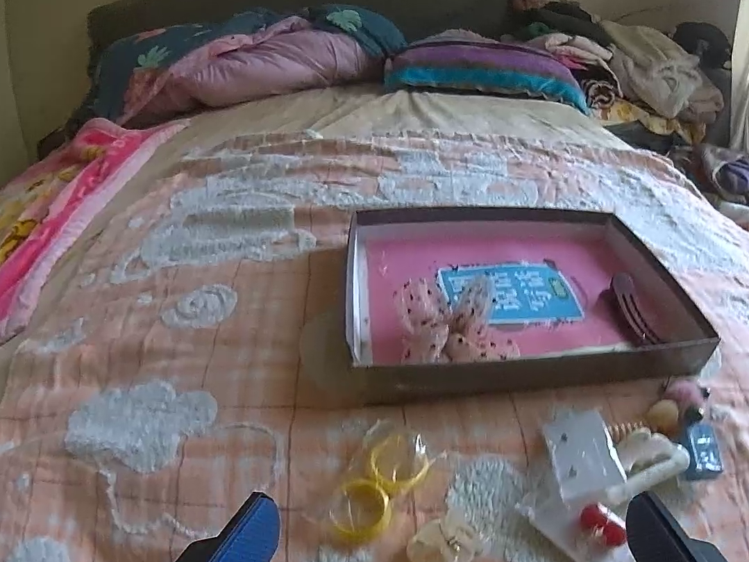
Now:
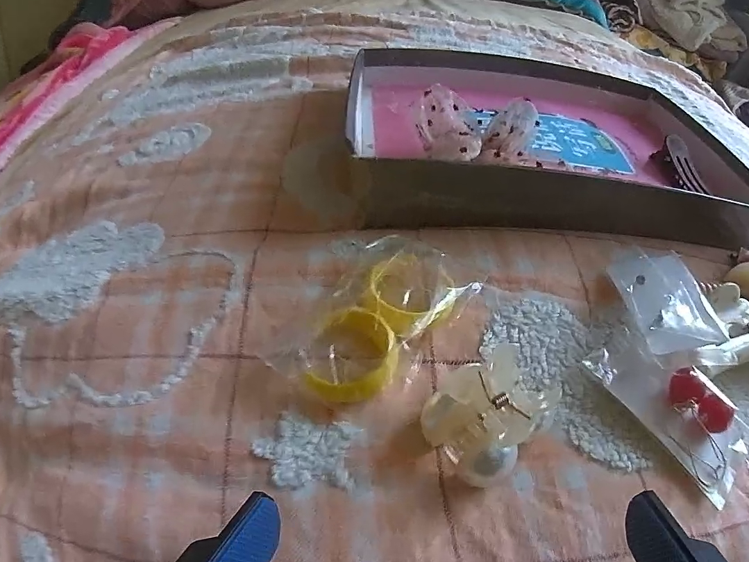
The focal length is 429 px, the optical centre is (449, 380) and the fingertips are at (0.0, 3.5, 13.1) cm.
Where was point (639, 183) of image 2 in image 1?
[577, 343]
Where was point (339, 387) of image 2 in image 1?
[354, 533]
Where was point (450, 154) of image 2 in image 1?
[424, 349]
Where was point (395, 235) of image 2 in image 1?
[386, 417]
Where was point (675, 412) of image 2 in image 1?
[583, 535]
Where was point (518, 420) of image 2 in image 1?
[464, 553]
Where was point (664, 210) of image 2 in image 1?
[595, 367]
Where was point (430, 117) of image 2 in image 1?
[409, 306]
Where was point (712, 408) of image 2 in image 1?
[611, 531]
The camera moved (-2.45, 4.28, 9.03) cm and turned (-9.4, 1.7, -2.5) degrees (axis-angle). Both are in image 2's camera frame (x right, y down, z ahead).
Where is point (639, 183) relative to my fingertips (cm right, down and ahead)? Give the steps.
Match in image 1: (577, 343)
Lens distortion: too large to triangulate
Estimated depth ≈ 19.1 cm
Right of the camera ≈ 10.0 cm
Down from the camera ≈ -10.3 cm
Offset = (right, down, depth) − fingertips = (10.0, -10.3, 19.1) − (0.0, 3.5, 13.1) = (10.0, -13.8, 6.0) cm
Between the fingers? no
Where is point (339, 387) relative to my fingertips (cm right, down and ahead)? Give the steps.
Match in image 1: (354, 533)
Lens distortion: too large to triangulate
Estimated depth ≈ 14.3 cm
Right of the camera = (x − centre x) × depth / focal length = (339 − 449) × 14.3 / 429 = -3.7 cm
Down from the camera = (y − centre y) × depth / focal length = (387 − 380) × 14.3 / 429 = 0.2 cm
Offset = (right, down, depth) − fingertips = (-3.7, 0.2, 14.3) − (0.0, 3.5, 13.1) = (-3.7, -3.3, 1.2) cm
Between the fingers? no
